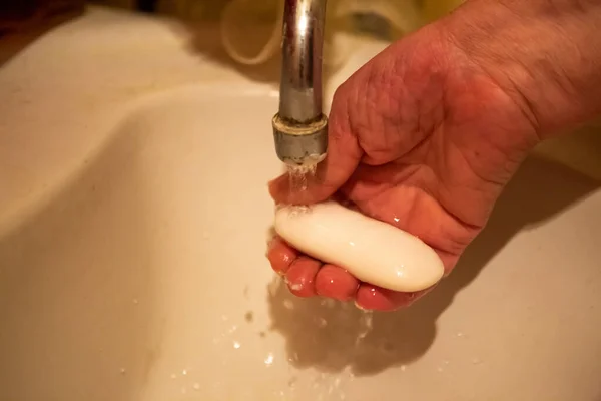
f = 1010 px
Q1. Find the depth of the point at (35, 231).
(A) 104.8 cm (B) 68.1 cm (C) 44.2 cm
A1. C

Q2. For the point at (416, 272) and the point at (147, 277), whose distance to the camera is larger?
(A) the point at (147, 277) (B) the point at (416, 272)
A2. A

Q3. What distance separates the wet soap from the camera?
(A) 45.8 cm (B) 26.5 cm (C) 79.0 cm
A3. A

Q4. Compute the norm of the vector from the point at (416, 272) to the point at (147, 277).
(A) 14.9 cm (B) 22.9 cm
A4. A

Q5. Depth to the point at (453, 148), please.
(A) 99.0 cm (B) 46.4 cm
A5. B

